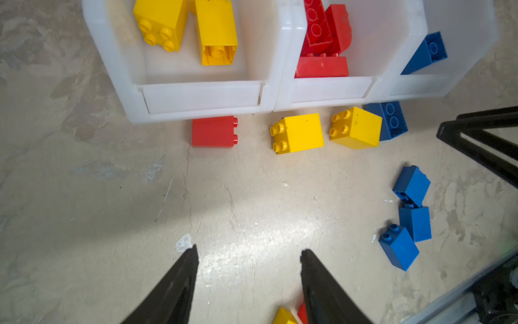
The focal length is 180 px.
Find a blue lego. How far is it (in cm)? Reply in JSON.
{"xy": [396, 242], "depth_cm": 21.3}
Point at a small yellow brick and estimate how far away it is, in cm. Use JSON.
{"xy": [160, 16], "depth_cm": 14.4}
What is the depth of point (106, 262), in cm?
15.2
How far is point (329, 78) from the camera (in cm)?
16.4
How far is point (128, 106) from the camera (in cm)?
12.8
